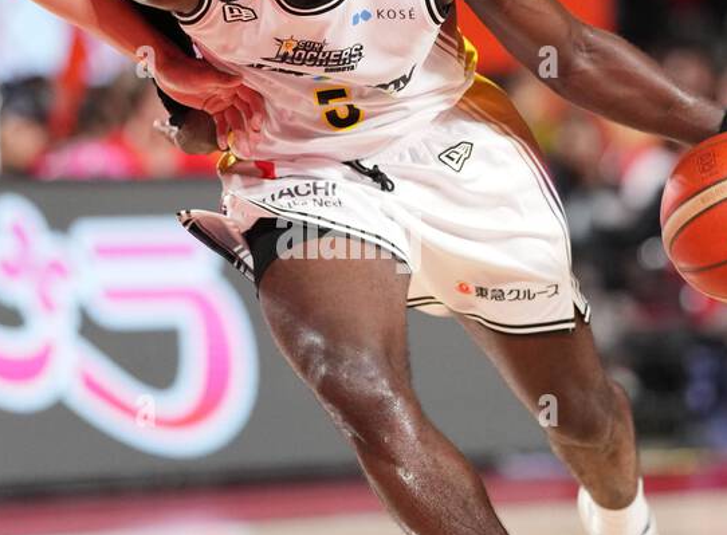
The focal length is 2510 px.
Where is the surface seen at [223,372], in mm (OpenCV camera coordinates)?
(-649, 485, 11616)

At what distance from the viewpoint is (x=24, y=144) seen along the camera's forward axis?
11.7m

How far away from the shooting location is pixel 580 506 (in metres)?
6.17

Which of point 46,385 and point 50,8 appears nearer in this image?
point 50,8

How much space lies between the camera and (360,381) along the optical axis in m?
5.00

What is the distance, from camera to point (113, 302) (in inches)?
444

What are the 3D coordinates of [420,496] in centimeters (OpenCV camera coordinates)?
(11, 45, 489)

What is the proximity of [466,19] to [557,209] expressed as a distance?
906 cm

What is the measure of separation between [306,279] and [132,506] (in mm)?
6254

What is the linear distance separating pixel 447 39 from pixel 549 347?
744mm

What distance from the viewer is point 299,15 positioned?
531cm

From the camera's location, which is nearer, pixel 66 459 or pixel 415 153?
pixel 415 153

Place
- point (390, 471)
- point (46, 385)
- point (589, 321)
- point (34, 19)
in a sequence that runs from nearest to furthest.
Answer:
point (390, 471) → point (589, 321) → point (46, 385) → point (34, 19)

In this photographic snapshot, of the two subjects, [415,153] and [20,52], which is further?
[20,52]

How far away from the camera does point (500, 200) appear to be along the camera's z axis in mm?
5602

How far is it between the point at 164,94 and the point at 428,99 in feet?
2.00

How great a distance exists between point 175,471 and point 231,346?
64cm

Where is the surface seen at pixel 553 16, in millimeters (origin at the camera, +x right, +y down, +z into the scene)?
(402, -531, 5322)

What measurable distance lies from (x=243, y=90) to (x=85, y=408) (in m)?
5.91

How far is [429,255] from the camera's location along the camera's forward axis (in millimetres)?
5549

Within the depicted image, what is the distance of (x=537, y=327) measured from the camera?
18.8 ft

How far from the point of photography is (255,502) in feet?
37.8

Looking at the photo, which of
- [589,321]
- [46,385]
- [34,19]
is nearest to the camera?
[589,321]
